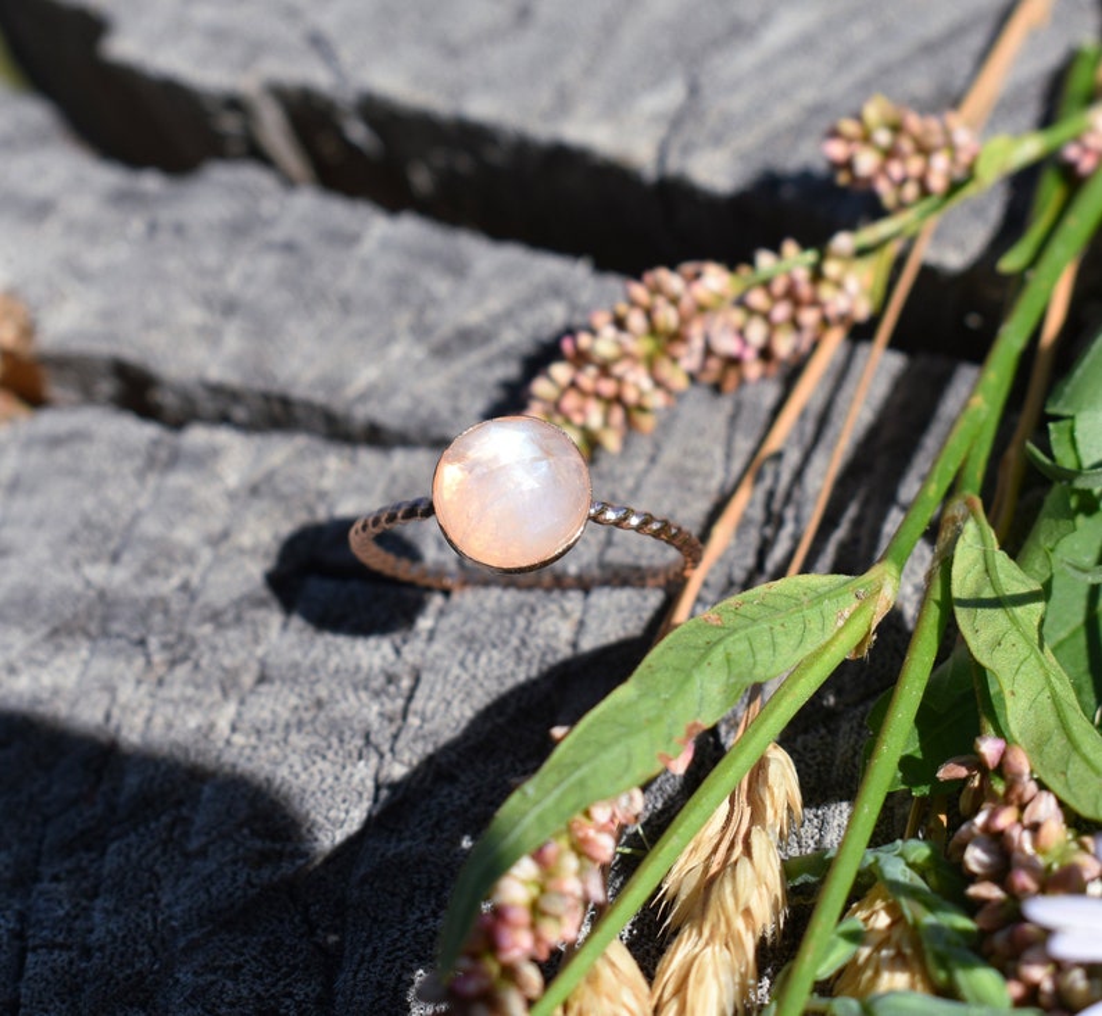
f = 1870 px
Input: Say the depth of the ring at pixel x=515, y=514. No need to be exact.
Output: The camera is 0.10 metres from the ring at pixel x=515, y=514.
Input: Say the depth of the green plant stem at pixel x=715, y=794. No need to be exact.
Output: The camera is 0.09 metres from the green plant stem at pixel x=715, y=794.
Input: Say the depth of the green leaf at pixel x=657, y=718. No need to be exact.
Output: The camera is 0.09 metres from the green leaf at pixel x=657, y=718.
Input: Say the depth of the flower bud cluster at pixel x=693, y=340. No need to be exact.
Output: The camera is 0.12 metres from the flower bud cluster at pixel x=693, y=340.
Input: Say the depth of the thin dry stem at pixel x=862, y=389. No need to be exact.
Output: The camera is 0.12 metres from the thin dry stem at pixel x=862, y=389.
